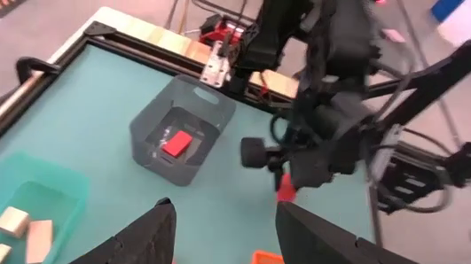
Q1. Sideways and up-down adjustment to point the claw at the tan block seen at (x=12, y=222)?
A1. Left 27.0 cm and down 15.6 cm

Q2. What lateral offset do the fingertips have to make up to be aligned with the red block seen at (x=174, y=147)?
A2. Left 6.3 cm

Q3. Question for the scene: gripper goes 18 cm ahead in its facing direction — is the red block seen at (x=174, y=147) still beyond it?
A3. Yes

Q4. Distance of the tan block seen at (x=12, y=222) from the lens?
A4. 39.0 cm

